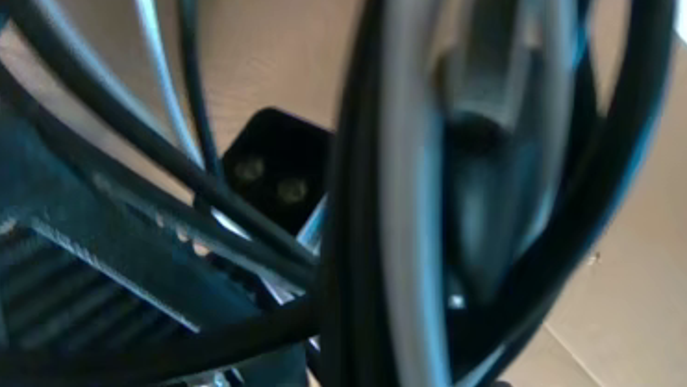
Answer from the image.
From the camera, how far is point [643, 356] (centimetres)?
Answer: 77.8cm
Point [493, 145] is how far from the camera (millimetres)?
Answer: 76mm
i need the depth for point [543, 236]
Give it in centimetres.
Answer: 8.6cm
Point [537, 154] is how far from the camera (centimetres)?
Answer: 8.0cm
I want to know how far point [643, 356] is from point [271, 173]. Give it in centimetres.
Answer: 76.7cm
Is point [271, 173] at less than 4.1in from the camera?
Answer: no
